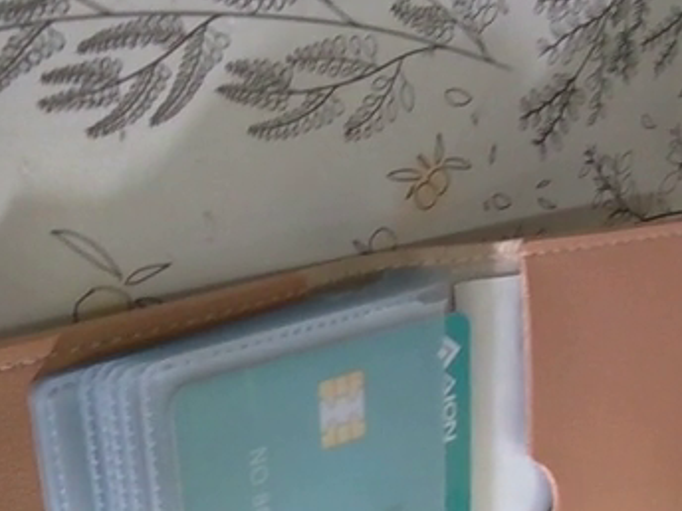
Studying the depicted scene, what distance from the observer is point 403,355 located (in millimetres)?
122

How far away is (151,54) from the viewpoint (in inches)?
4.20

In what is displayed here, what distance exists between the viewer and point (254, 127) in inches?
4.68

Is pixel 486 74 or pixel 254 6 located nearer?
pixel 254 6

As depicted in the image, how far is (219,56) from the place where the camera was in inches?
4.47

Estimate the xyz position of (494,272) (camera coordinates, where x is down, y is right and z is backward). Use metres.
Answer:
(0.003, 0.026, -0.138)

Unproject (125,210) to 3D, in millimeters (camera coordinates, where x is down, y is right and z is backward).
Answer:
(-6, -31, -107)

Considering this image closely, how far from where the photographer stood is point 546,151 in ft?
0.532

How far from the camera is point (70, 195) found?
0.102 m

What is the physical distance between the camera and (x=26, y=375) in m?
0.095

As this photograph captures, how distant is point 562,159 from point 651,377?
0.047m

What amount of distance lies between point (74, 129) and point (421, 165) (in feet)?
0.210

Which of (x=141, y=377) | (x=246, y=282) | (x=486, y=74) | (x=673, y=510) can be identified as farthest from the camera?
(x=673, y=510)

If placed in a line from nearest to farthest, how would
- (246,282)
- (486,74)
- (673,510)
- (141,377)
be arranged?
1. (141,377)
2. (246,282)
3. (486,74)
4. (673,510)

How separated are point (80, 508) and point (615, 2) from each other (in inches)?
5.68

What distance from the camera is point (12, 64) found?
0.313 feet

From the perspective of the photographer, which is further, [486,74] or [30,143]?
[486,74]

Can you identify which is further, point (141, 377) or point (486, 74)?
point (486, 74)

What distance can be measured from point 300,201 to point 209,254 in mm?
19

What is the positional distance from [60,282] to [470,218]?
8.0 centimetres

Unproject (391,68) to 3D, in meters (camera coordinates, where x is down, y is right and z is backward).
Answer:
(-0.032, 0.008, -0.134)

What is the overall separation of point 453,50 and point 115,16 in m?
0.064

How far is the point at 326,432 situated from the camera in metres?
0.116
